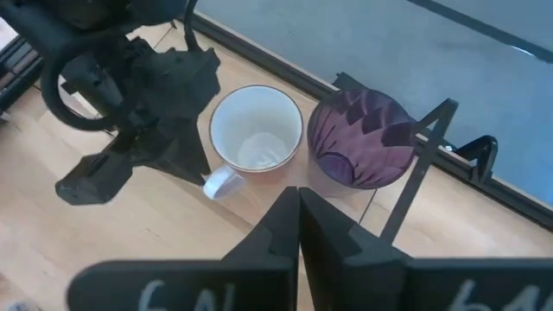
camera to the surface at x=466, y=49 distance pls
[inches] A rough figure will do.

58 inches

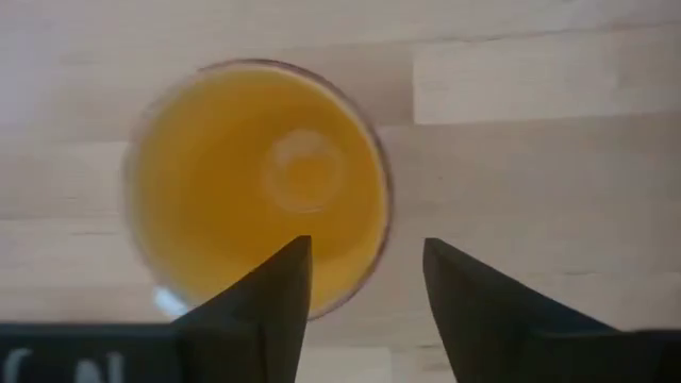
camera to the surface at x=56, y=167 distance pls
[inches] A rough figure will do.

9 inches

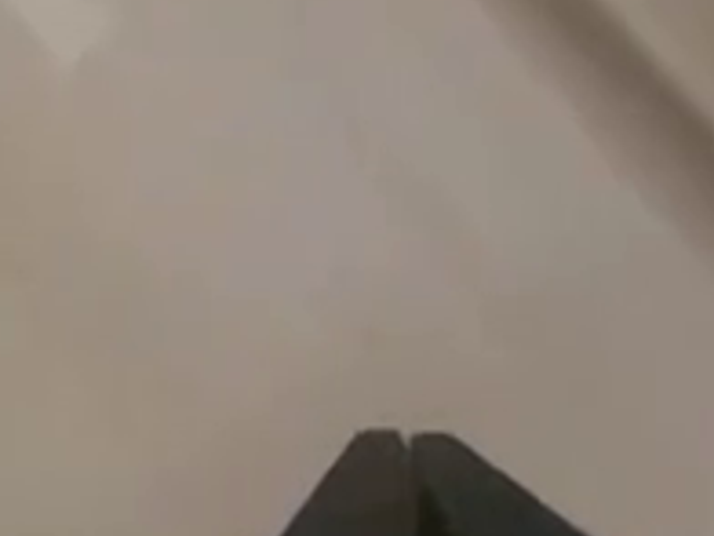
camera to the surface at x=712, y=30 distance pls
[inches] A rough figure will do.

9 inches

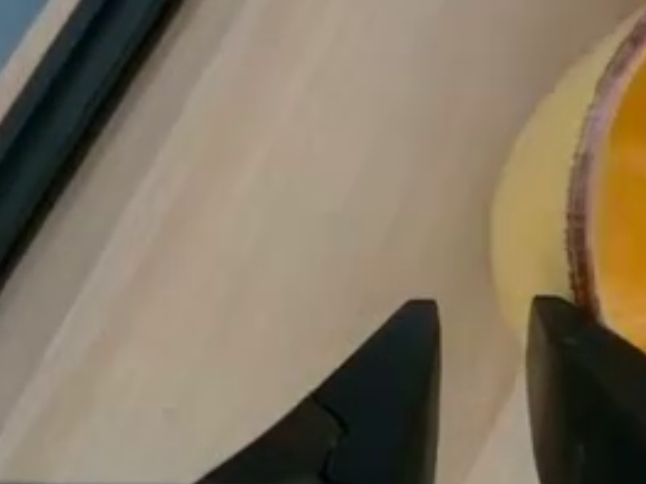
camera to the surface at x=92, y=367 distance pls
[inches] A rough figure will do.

8 inches

